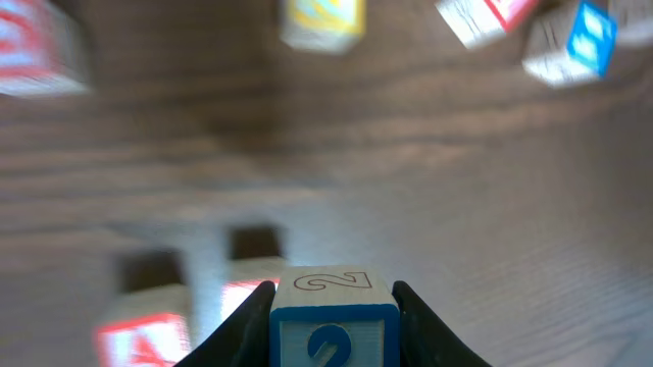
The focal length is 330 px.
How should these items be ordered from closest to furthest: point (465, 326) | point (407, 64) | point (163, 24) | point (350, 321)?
1. point (350, 321)
2. point (163, 24)
3. point (407, 64)
4. point (465, 326)

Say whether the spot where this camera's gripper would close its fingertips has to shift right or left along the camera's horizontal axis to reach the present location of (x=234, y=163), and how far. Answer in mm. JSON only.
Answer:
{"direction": "left", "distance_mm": 46}

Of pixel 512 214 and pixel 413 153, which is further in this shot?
pixel 512 214

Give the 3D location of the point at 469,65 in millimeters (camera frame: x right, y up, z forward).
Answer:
(84, 71, 197)

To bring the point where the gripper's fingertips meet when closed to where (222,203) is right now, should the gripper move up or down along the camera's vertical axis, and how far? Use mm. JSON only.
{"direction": "up", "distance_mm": 24}

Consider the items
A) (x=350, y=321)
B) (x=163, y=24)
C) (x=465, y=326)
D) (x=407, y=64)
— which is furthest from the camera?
(x=465, y=326)

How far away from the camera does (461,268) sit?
0.21 meters

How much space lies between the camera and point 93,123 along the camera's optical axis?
5.83 inches

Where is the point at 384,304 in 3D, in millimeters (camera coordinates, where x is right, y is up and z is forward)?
(12, -27, 74)

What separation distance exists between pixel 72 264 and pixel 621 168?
0.35 m

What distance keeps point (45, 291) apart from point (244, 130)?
11.6 cm

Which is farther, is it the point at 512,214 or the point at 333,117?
the point at 512,214

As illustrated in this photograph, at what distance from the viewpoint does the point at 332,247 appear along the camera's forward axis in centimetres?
18.4

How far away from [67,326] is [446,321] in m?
0.20

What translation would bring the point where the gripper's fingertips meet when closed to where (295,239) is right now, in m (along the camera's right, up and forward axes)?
(-0.017, 0.004, 0.083)

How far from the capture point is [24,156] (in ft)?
0.47

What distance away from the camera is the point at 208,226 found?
166mm

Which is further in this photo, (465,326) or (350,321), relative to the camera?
(465,326)

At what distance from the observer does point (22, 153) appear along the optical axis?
0.14 metres

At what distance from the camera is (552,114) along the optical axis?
0.22 m

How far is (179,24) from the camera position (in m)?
0.15

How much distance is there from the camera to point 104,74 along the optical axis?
0.15m

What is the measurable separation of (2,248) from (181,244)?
0.236 feet

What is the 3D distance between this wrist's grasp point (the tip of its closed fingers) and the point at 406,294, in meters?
0.02

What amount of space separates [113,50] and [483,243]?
0.23 m

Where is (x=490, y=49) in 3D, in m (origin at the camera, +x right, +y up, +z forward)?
(0.098, 0.082, 0.200)
